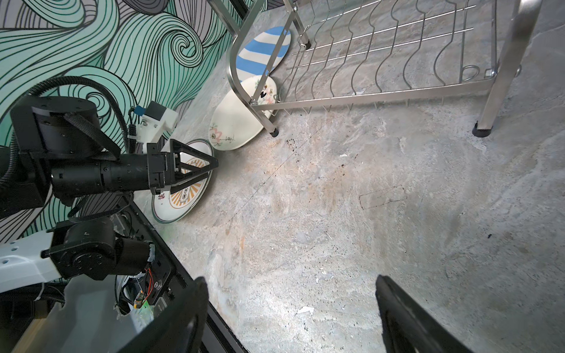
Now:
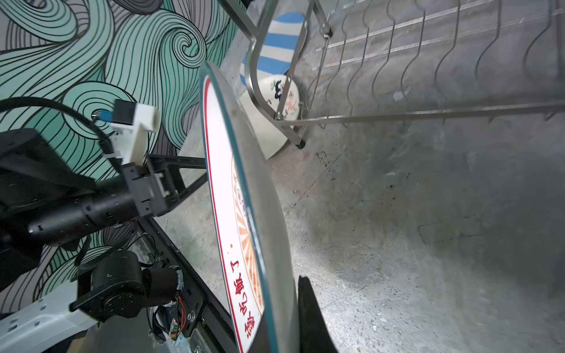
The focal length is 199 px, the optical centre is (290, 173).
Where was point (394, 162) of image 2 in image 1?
[346, 146]
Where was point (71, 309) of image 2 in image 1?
[43, 255]
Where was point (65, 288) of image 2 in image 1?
[39, 237]
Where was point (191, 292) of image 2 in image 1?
[160, 263]
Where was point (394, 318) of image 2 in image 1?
[333, 270]
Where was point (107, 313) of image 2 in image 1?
[74, 270]
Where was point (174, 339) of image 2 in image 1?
[138, 307]
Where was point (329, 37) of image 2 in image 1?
[306, 46]
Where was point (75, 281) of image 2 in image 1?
[51, 232]
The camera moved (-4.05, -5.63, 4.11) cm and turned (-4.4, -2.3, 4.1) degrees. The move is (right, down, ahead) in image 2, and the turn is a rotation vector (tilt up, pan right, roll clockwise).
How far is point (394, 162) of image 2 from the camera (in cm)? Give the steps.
Same point in image 1: (346, 146)
Lens distortion: small
With the camera's turn undone = (346, 146) rotated by (4.4, 2.3, -4.1) degrees = (353, 125)
Parallax in x = 353 − 394 = -41 px
Pixels from centre = 353 − 290 = 63 px
Depth = (focal length × move right − pixels from centre × move ahead) ÷ parallax = (199 × (-4.05) − 63 × 4.11) ÷ (-41) = (-805.95 − 258.93) ÷ (-41) = -1064.88 ÷ (-41) = 26.0 cm
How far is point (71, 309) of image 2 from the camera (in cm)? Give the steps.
Same point in image 1: (43, 255)
Lens distortion: small, but non-square pixels can throw off triangulation
Depth ≈ 26.7 cm
